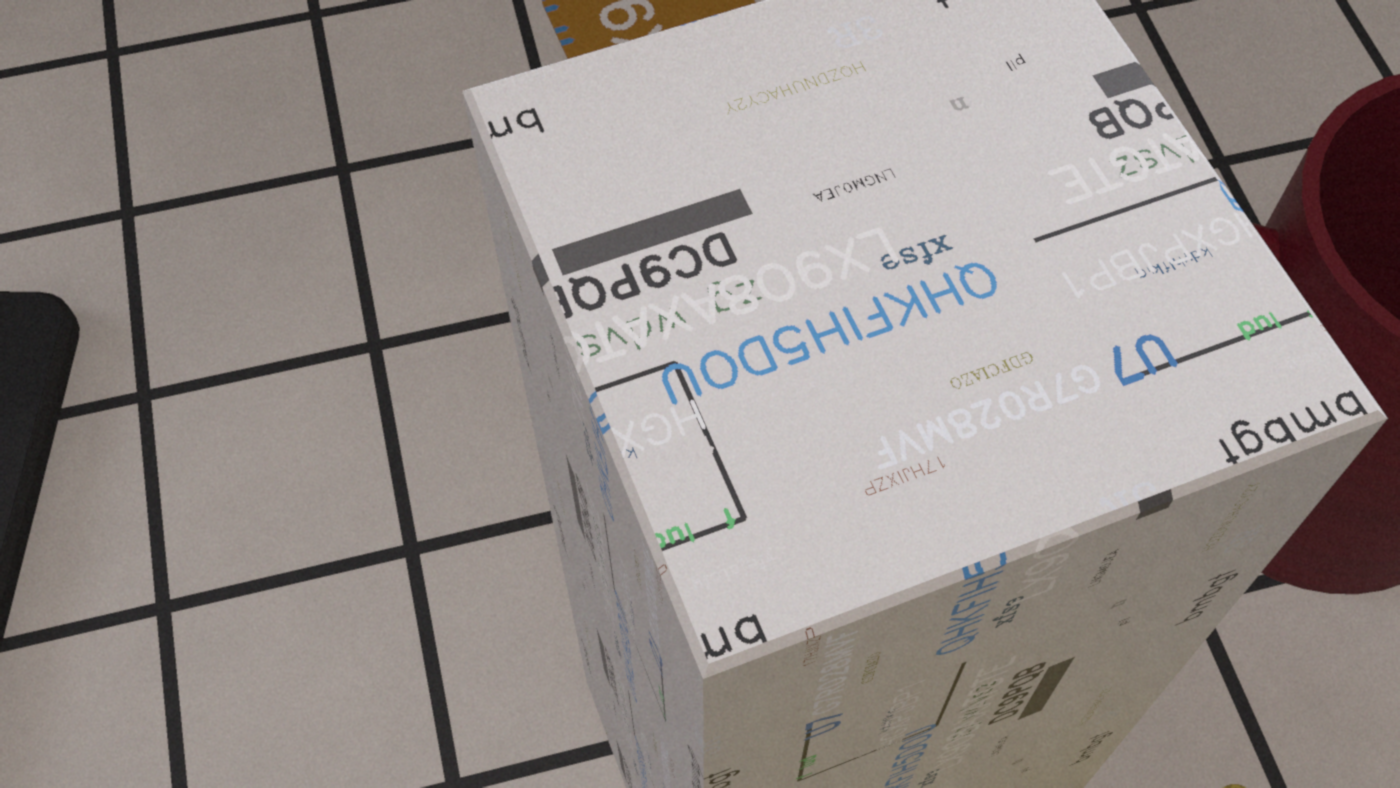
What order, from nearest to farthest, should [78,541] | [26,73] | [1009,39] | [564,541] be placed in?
[1009,39], [564,541], [78,541], [26,73]

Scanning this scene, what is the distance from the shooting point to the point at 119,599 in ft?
1.087

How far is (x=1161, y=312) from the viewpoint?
142 mm

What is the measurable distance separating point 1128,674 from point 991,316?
67mm

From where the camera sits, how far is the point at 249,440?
35.0 centimetres

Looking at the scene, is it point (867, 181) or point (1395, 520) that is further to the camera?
point (1395, 520)

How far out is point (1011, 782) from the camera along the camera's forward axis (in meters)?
0.220

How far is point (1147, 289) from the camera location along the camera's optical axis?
0.471 feet

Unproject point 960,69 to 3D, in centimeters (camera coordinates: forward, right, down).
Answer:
(15.7, 2.7, -3.3)

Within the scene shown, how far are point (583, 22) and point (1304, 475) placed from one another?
0.302m

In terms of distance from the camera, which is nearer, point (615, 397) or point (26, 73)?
point (615, 397)

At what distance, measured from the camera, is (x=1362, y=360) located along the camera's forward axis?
0.265 metres

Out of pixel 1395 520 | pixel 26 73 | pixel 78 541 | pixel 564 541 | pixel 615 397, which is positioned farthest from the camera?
pixel 26 73

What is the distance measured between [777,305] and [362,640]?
209mm

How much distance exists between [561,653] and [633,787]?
0.049 metres

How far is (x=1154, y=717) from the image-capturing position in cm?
31.8

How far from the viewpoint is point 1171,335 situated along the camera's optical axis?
14.1cm

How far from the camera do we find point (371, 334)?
0.364 meters

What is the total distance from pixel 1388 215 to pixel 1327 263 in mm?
69

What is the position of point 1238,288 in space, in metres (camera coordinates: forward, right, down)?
(0.144, 0.051, -0.010)

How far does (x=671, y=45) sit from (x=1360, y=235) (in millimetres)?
221

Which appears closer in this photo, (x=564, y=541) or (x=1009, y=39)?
(x=1009, y=39)

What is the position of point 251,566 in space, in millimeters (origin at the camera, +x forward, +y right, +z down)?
(335, -99, 38)
